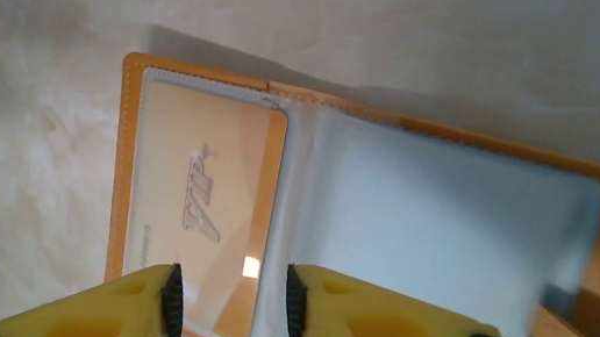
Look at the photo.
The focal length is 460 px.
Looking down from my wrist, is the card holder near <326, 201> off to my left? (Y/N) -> N
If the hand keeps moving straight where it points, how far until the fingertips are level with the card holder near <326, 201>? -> Roughly 4.0 centimetres
